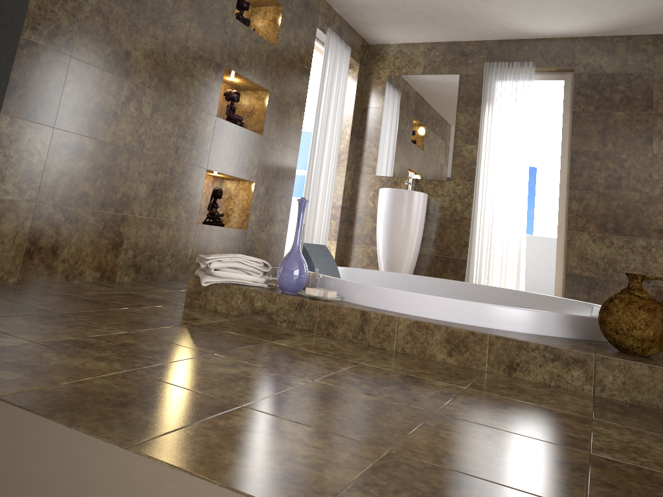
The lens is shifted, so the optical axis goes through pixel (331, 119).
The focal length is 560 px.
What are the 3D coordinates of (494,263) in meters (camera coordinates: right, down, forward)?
(1.47, 1.29, 5.02)

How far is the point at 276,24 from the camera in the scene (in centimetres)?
447

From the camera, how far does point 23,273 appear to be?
2.53 meters

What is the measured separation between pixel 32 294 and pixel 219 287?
739mm

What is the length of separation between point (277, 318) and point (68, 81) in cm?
152

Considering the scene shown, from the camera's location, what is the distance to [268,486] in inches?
32.9

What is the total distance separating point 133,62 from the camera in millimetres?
3085

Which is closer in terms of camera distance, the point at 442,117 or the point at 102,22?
the point at 102,22

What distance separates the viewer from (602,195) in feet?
15.7

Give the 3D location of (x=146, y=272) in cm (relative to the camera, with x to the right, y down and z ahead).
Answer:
(-107, 87, 321)

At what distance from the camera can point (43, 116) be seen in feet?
8.53

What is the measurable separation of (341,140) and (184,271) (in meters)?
2.58

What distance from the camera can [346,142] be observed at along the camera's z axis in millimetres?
5727

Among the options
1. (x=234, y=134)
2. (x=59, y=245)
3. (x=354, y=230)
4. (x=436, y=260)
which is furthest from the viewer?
(x=354, y=230)

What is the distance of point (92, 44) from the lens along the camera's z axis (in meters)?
2.84

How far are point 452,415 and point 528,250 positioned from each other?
255 inches

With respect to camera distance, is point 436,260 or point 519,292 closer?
point 519,292

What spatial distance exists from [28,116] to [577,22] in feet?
14.2

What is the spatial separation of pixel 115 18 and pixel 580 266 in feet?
13.5

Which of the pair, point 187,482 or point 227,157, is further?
point 227,157

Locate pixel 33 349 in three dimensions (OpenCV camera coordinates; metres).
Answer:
(-0.76, 0.58, 1.43)

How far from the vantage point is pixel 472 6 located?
4.88 m

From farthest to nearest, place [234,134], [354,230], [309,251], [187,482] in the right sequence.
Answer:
[354,230], [234,134], [309,251], [187,482]
